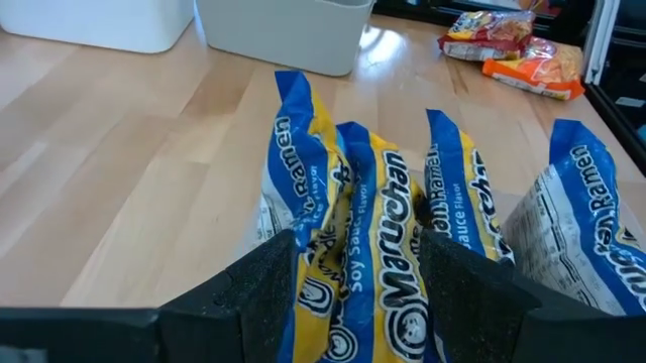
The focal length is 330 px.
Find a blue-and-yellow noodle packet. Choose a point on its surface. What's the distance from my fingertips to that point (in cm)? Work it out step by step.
Where the fingertips would meet: at (356, 241), depth: about 11.0 cm
Blue-and-yellow noodle packet: at (308, 172), depth: about 14.0 cm
Forward = object depth - fingertip depth = 14.0 - 11.0 = 3.0 cm
Right of the fingertips: about -1.8 cm
Down from the fingertips: about -2.4 cm
Straight-line distance = sqrt(forward^2 + right^2 + down^2) = sqrt(3.0^2 + (-1.8)^2 + (-2.4)^2) = 4.2 cm
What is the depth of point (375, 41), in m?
0.449
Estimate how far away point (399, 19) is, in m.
0.507
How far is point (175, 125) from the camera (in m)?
0.294
